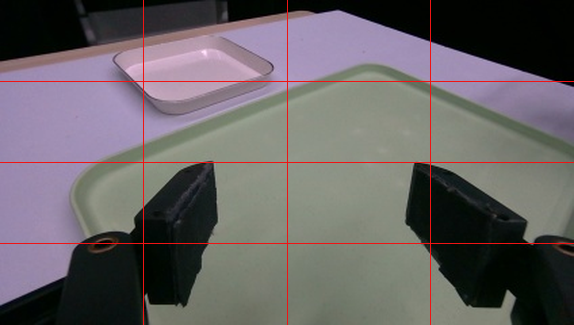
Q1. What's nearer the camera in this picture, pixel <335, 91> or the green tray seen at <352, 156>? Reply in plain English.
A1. It's the green tray seen at <352, 156>.

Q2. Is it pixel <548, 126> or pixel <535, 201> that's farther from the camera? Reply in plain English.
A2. Pixel <548, 126>, by depth.

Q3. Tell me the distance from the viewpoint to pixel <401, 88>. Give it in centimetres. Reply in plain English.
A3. 37.1 cm from the camera.

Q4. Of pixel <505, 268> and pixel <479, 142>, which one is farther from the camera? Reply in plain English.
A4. The more distant is pixel <479, 142>.

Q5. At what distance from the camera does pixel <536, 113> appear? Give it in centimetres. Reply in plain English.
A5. Estimated at 35.2 cm.

